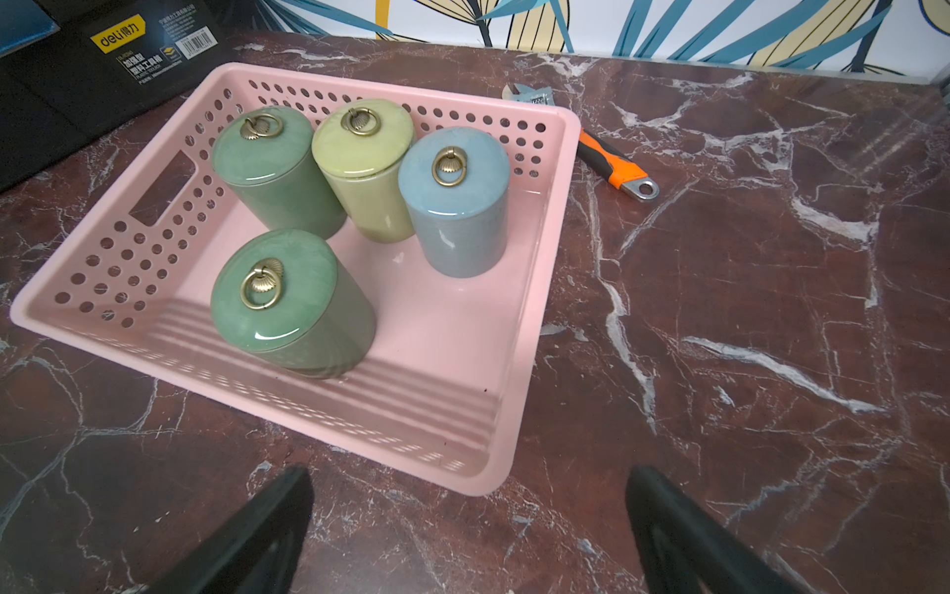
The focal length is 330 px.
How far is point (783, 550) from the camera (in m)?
0.21
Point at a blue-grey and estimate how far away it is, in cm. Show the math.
Position in the image: (455, 201)
Edge pixels: (404, 199), (507, 205)
Apparent span = sqrt((507 - 404)**2 + (205 - 199)**2) = 103 px
Actual span ~ 7.1 cm
Depth = focal length * actual span / apparent span = 330 * 7.1 / 103 = 22.7 cm
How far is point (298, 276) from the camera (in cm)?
20.3
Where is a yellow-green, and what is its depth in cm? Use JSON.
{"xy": [365, 160], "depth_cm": 24.1}
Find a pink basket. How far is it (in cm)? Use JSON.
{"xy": [546, 258], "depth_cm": 20.6}
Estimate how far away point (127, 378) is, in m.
0.28
